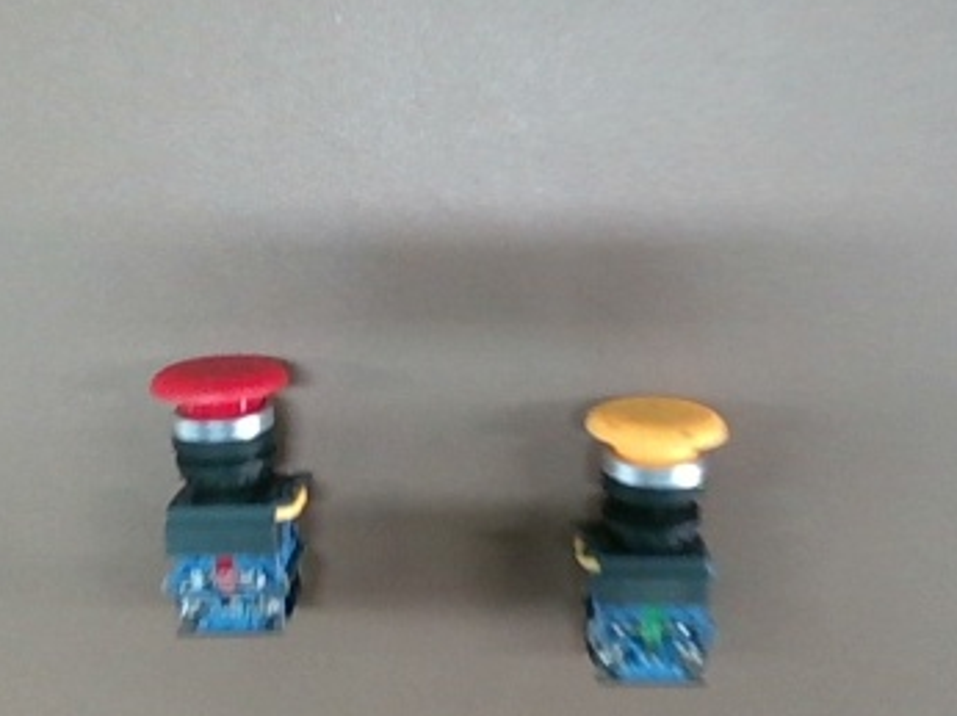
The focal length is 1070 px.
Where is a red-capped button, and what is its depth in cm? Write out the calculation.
Location: (214, 385)
Endpoints: (150, 387), (283, 387)
Size in the image = 283 - 150 = 133 px
Real size ≈ 3.7 cm
Depth = focal length · real size / size in the image = 1070 · 3.7 / 133 = 29.8 cm
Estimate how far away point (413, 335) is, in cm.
32.2
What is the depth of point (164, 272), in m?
0.32
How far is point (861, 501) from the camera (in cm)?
32.8
